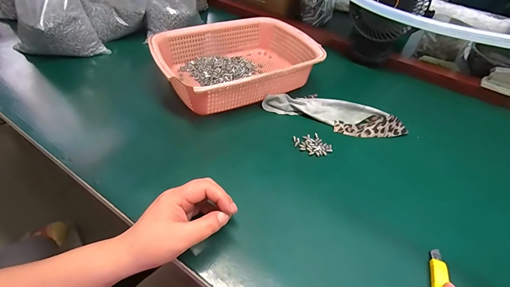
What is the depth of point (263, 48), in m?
0.504
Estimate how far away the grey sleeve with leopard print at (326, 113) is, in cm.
50.2
